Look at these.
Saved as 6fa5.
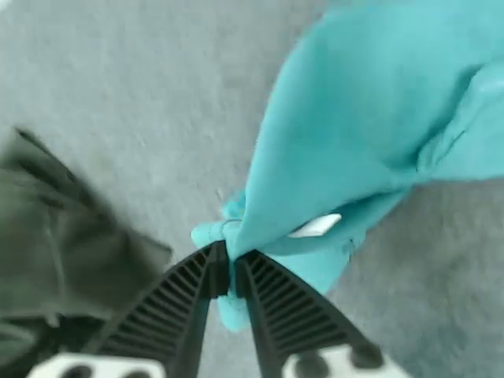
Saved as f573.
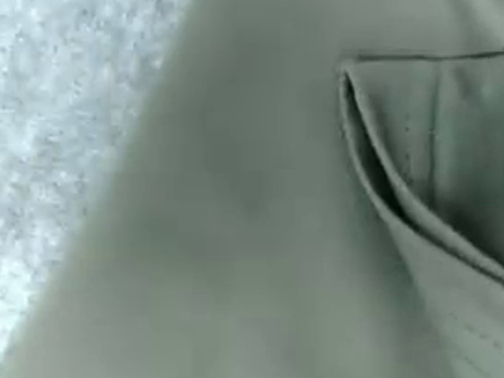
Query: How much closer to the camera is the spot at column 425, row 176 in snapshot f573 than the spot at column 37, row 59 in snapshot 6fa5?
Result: 19.2 centimetres
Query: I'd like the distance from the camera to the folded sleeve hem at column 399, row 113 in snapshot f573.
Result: ~15.4 centimetres
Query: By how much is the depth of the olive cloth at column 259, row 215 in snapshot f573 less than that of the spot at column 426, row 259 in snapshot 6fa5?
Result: 8.3 centimetres
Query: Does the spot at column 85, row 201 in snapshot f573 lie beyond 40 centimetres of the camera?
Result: no
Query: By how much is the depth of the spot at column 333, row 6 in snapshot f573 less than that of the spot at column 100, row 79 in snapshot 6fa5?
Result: 15.4 centimetres
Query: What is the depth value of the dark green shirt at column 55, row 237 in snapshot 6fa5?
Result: ~25.7 centimetres
